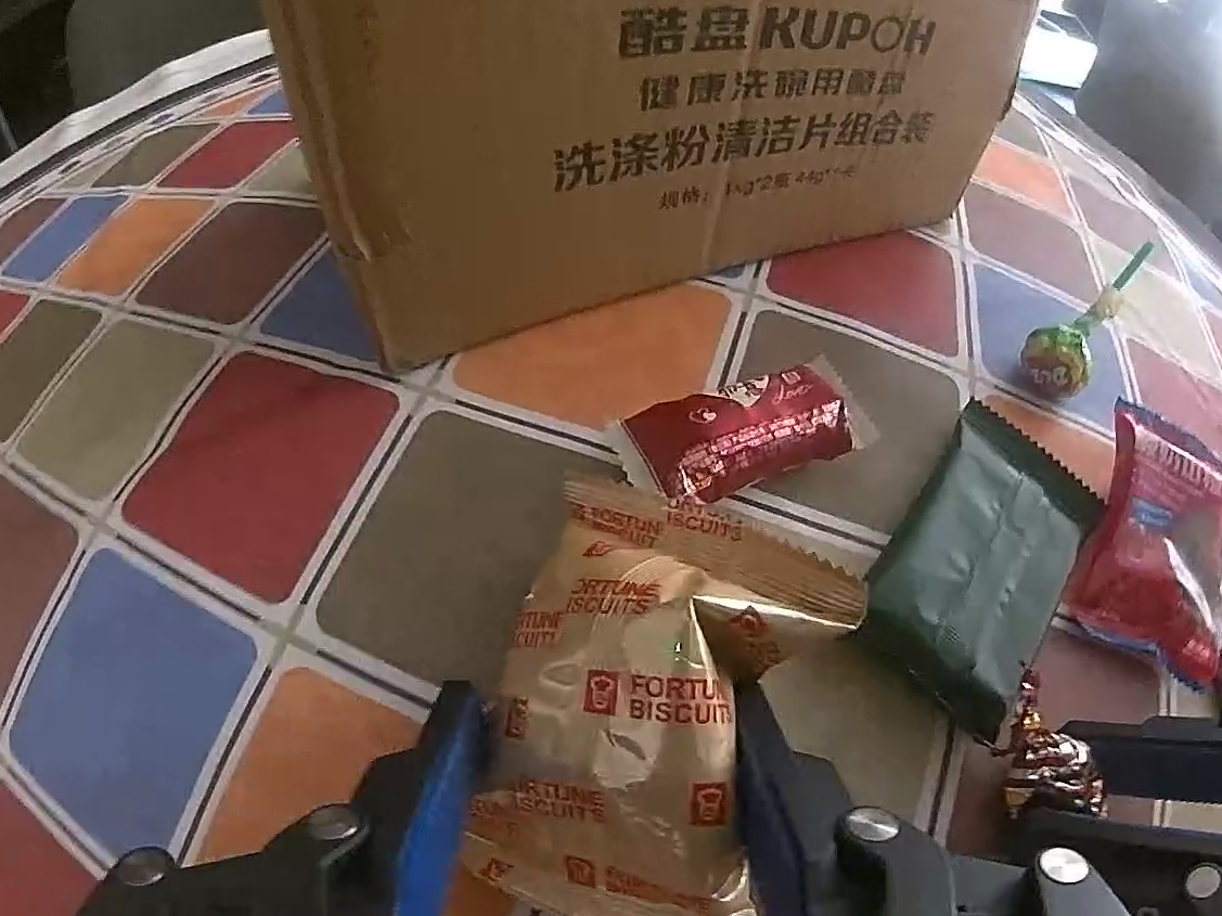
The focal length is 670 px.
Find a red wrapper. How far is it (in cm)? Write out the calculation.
Location: (702, 446)
Edges: (726, 388), (759, 480)
Size in pixels = √((759 − 726)² + (480 − 388)²) = 98 px
Actual size ≈ 2.3 cm
Distance = focal length × actual size / size in pixels = 670 × 2.3 / 98 = 15.7 cm
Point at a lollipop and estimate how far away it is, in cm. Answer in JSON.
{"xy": [1056, 352], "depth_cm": 16.7}
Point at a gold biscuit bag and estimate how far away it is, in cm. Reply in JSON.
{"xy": [605, 813], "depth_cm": 9.9}
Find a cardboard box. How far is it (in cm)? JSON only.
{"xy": [593, 49], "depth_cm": 11.3}
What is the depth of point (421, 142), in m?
0.117
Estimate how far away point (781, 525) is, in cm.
15.7
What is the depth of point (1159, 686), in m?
0.134
